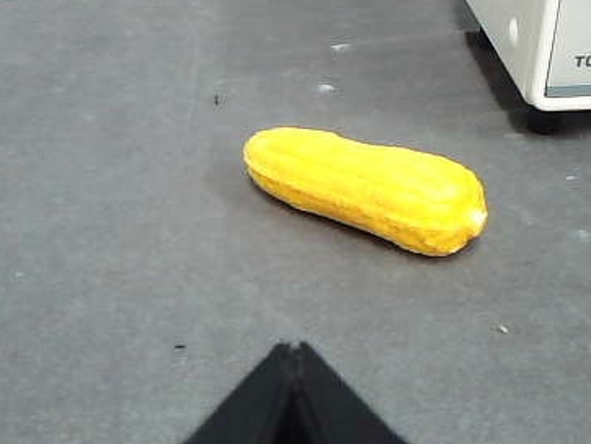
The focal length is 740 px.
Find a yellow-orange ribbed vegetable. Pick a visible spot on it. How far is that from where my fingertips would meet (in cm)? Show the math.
Where the fingertips would meet: pixel (297, 396), depth ≈ 12.3 cm
Yellow-orange ribbed vegetable: pixel (418, 199), depth ≈ 32.7 cm
Ahead = object depth − fingertip depth = 32.7 − 12.3 = 20.4 cm
Right of the fingertips ≈ 5.5 cm
Down from the fingertips ≈ -3.8 cm
Distance = √(ahead² + right² + down²) = √(20.4² + 5.5² + (-3.8)²) = 21.5 cm
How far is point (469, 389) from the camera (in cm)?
28.0
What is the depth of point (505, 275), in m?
0.34
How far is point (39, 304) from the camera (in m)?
0.33
